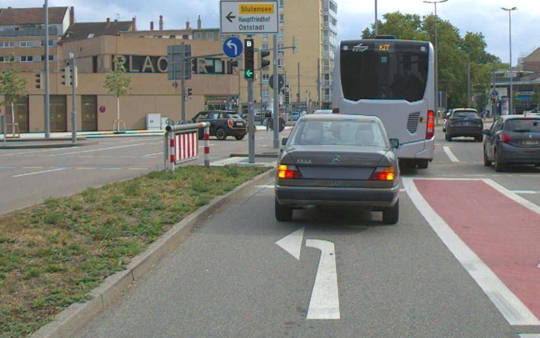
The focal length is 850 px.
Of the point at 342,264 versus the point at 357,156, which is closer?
the point at 342,264

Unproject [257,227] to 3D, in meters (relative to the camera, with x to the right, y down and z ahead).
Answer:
(-0.16, 0.71, 11.15)

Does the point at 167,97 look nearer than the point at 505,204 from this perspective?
No

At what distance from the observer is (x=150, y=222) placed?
10.6 meters

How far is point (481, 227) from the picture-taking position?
1116 cm

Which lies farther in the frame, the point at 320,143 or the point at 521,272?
the point at 320,143

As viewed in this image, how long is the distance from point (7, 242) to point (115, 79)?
55690 millimetres

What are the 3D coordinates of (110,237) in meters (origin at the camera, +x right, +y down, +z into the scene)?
(-1.70, 0.69, 9.37)

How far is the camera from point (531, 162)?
21976 mm

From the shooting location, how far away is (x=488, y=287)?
7503mm

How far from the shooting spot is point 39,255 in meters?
8.35

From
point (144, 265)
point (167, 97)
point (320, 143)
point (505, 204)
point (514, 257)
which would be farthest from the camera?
point (167, 97)

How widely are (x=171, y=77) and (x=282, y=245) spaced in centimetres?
5255

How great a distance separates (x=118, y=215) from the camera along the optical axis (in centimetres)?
1108

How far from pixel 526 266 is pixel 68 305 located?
4.53m

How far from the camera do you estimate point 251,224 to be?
11.3m

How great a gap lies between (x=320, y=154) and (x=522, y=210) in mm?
4301

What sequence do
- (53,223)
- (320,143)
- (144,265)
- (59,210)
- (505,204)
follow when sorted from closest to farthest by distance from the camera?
1. (144,265)
2. (53,223)
3. (59,210)
4. (320,143)
5. (505,204)

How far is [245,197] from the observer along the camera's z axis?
14.6m

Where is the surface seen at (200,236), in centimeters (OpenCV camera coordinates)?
(-82, 76, 1031)

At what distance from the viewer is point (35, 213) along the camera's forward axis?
1131 cm

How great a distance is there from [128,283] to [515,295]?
128 inches

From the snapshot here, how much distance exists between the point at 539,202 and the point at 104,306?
378 inches
